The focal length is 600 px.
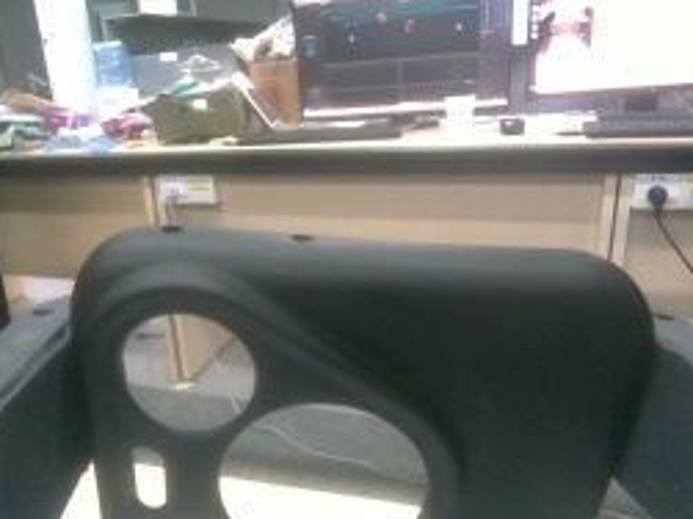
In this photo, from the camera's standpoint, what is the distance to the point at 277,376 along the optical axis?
0.259ft

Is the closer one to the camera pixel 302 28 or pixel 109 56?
pixel 302 28

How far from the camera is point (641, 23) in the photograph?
1.598 m

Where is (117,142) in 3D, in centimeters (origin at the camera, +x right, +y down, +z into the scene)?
(-70.7, -36.2, 180.1)

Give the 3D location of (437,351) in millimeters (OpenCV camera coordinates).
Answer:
(12, 12, 80)

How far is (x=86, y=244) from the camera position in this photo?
1783mm

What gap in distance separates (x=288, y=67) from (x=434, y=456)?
6.064ft

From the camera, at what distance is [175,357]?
181.8 centimetres

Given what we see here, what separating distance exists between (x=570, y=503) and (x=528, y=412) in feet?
0.052

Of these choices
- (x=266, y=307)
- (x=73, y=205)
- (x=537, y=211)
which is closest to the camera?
(x=266, y=307)

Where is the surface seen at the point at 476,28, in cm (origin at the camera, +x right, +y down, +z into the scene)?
(34.8, -62.6, 170.0)

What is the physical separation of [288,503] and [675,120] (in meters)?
1.438

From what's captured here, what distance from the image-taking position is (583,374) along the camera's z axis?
0.267ft

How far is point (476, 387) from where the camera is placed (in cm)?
8.1

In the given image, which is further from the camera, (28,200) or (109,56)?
(109,56)

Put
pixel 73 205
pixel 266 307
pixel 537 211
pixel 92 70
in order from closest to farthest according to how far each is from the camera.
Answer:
pixel 266 307
pixel 537 211
pixel 73 205
pixel 92 70

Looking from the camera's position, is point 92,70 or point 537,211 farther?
point 92,70

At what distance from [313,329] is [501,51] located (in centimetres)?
178.4

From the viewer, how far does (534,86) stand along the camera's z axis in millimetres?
1709

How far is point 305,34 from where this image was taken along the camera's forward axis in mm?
1767

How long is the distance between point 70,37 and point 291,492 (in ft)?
16.683

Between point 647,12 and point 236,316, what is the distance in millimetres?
1798

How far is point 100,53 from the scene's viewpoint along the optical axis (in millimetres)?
4924
